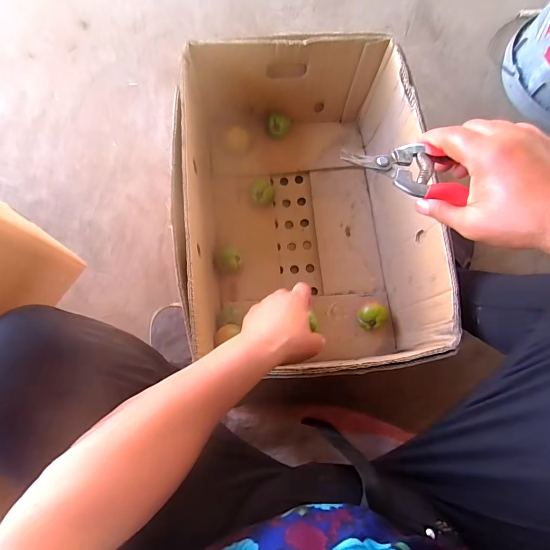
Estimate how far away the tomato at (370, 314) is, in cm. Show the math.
Edge pixels: (357, 316), (388, 316)
Actual size: about 5.6 cm
Apparent size = 388 - 357 = 31 px
Focal length: about 360 px
Distance = focal length * actual size / apparent size = 360 * 5.6 / 31 = 65.0 cm
